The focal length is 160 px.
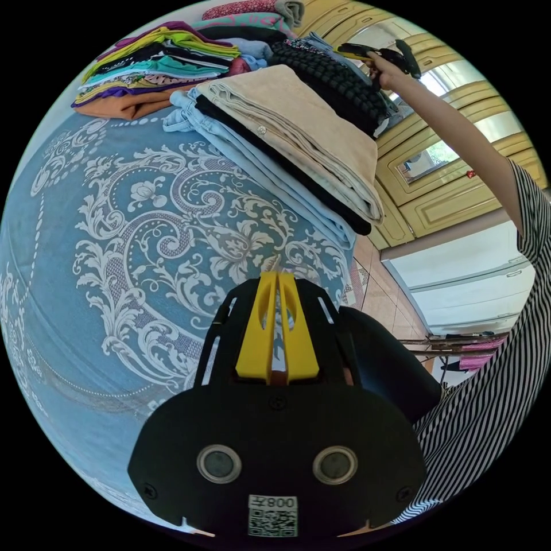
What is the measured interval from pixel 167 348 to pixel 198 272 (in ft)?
0.364

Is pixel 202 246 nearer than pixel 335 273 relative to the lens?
Yes

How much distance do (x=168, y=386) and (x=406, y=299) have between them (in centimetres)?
305.7

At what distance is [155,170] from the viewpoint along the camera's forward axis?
20.0 centimetres

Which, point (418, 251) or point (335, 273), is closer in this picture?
point (335, 273)

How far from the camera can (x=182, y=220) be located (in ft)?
0.702

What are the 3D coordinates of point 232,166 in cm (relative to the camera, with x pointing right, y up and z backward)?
(-9.7, 23.7, -27.6)

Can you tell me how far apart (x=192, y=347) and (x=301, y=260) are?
0.231m

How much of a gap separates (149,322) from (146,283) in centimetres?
5.1

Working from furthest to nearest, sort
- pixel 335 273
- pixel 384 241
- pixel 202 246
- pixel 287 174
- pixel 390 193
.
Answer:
pixel 384 241 > pixel 390 193 > pixel 335 273 > pixel 287 174 > pixel 202 246

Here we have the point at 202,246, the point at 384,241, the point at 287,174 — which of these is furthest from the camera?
the point at 384,241

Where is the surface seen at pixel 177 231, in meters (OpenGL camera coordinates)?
(-0.153, 0.076, -0.208)

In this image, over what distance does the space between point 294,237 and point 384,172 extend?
1.521 meters

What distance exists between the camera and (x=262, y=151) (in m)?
0.246

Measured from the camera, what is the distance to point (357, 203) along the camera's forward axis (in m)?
0.276

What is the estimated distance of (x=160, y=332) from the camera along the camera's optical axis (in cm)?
17.0

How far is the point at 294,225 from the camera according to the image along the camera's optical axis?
31.2 centimetres

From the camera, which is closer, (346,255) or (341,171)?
(341,171)

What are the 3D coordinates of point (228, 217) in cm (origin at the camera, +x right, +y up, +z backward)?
(-8.4, 10.8, -25.1)

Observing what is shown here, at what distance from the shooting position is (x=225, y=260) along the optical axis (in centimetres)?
23.3

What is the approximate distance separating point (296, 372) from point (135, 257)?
246mm

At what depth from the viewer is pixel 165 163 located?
0.211 meters

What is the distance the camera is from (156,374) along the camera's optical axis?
153 millimetres
